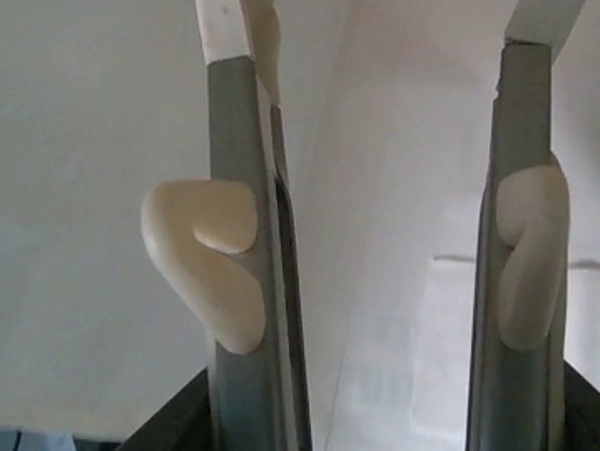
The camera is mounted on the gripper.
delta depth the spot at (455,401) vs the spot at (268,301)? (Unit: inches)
5.0 inches
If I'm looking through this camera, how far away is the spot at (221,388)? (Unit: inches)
3.0 inches
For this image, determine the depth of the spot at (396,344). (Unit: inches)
8.8 inches
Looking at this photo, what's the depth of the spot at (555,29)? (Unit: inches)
3.1 inches
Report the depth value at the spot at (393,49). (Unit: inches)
8.9 inches
